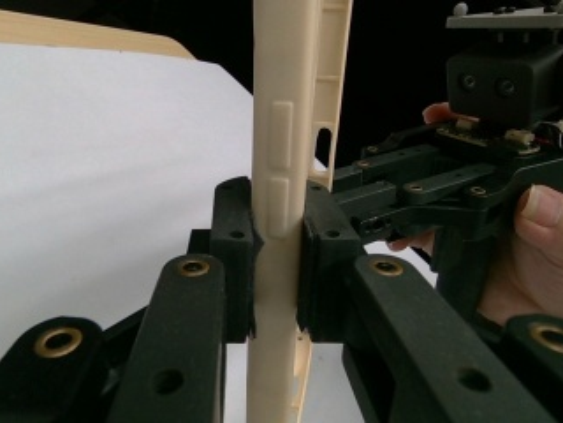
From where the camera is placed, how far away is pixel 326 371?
28.9cm

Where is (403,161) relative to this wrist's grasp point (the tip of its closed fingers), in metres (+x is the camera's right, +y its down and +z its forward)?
(0.059, -0.026, 0.077)

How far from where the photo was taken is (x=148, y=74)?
428 millimetres

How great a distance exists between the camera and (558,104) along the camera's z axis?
16.9cm

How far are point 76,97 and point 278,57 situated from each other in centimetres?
31.8

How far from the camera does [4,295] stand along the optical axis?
0.606 feet

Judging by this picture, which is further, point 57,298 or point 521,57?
point 57,298

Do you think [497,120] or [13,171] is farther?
[13,171]

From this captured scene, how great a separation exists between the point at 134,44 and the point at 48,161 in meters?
0.315

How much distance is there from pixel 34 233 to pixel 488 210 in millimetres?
240

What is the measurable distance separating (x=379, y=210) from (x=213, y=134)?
30.8 centimetres

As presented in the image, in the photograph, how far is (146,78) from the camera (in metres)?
0.420

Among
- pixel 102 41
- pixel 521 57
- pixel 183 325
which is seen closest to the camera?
pixel 183 325

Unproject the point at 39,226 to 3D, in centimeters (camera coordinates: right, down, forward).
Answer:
(-15.0, 0.9, 22.2)

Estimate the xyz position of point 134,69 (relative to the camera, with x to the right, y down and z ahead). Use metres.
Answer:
(-0.166, -0.160, 0.416)

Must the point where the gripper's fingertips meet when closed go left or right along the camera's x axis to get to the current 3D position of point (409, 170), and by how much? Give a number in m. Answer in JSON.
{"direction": "right", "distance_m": 0.062}

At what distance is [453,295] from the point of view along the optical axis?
0.717 ft

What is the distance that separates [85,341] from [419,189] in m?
0.133

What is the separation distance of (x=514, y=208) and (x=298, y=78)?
0.450 ft

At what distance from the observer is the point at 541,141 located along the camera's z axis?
0.177m

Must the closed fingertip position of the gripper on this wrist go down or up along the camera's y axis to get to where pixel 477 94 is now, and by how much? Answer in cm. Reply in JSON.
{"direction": "up", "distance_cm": 5.5}

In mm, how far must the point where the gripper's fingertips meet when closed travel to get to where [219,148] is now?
314

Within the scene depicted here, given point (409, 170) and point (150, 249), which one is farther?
point (150, 249)

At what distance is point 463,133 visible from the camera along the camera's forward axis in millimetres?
193

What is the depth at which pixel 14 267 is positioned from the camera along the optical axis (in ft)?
0.647

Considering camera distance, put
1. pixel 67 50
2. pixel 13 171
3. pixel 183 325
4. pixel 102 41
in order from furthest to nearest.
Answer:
pixel 102 41 > pixel 67 50 > pixel 13 171 > pixel 183 325

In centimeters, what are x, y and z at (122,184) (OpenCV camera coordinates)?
(-12.5, -2.1, 28.9)
